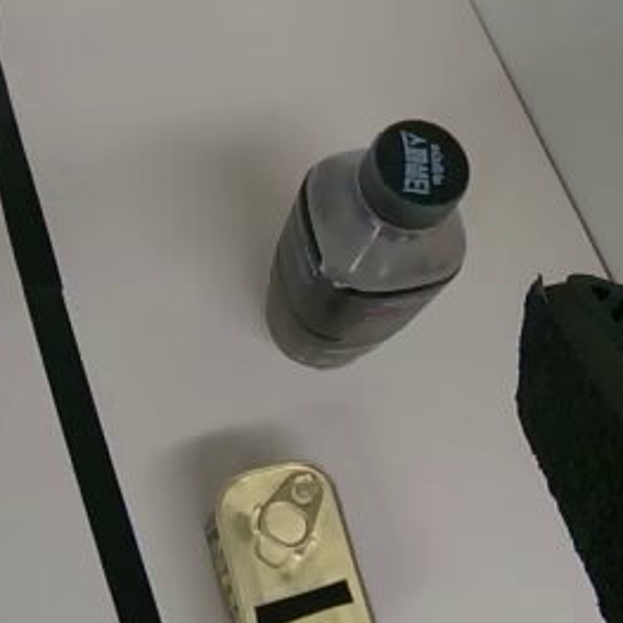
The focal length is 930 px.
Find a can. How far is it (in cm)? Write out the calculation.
Pixel: (278, 536)
Endpoints: (228, 608), (358, 569)
Apparent size = √((358 - 228)² + (608 - 569)²) = 136 px
Actual size ≈ 5.8 cm
Distance from the camera = focal length × actual size / apparent size = 930 × 5.8 / 136 = 39.7 cm
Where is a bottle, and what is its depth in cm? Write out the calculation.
Pixel: (373, 240)
Endpoints: (305, 181), (426, 302)
Apparent size = √((426 - 305)² + (302 - 181)²) = 171 px
Actual size ≈ 7.2 cm
Distance from the camera = focal length × actual size / apparent size = 930 × 7.2 / 171 = 39.2 cm
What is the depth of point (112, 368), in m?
0.47
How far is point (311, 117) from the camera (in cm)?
55.0
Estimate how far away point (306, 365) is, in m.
0.49
